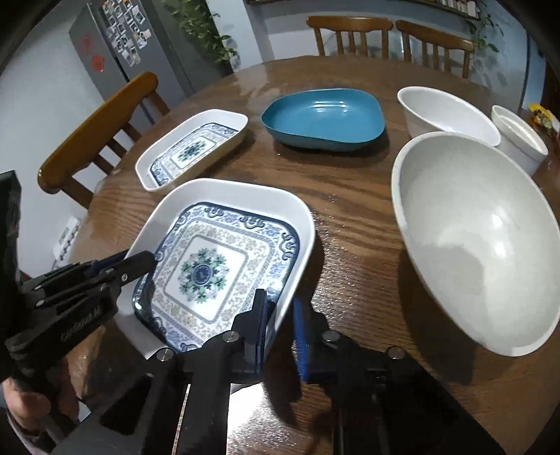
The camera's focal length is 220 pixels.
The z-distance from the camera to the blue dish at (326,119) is 23 cm.
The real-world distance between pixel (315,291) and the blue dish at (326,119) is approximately 20 cm.
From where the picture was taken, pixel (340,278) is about 13 cm away.
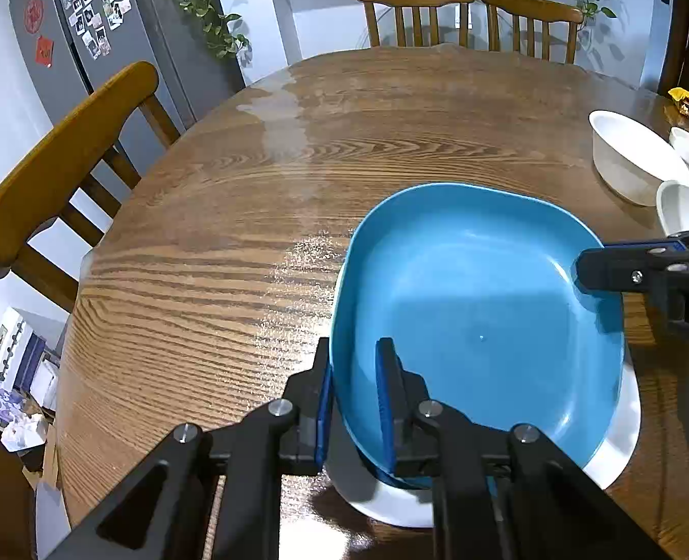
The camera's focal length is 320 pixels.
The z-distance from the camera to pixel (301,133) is 30 cm.
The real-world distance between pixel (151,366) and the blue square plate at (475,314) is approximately 19 cm.
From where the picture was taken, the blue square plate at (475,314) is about 13 cm away.
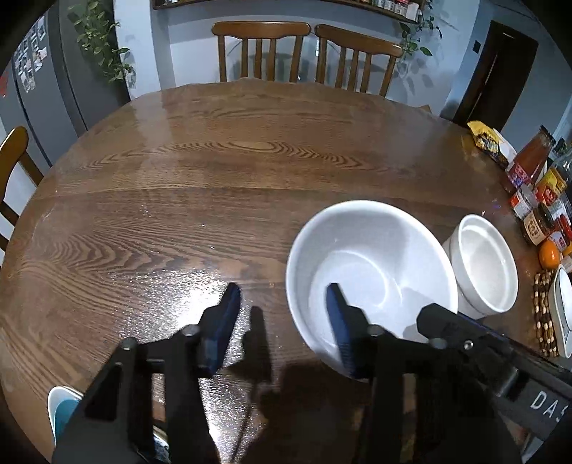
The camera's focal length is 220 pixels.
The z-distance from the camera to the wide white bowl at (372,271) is 16 cm.
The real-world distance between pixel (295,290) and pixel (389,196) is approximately 17 cm.
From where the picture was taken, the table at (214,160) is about 23 cm away.
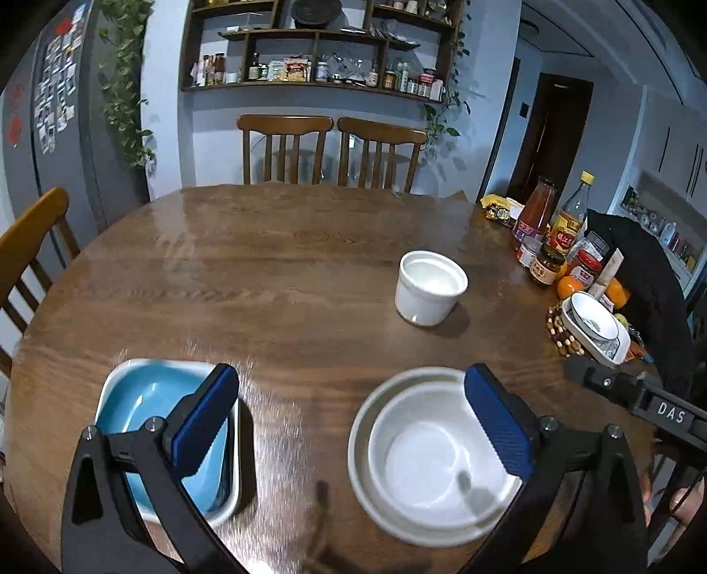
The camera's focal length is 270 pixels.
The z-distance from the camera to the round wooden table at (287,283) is 35 cm.
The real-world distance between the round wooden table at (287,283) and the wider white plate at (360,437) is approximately 24 cm.
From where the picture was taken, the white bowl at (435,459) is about 19 cm away.
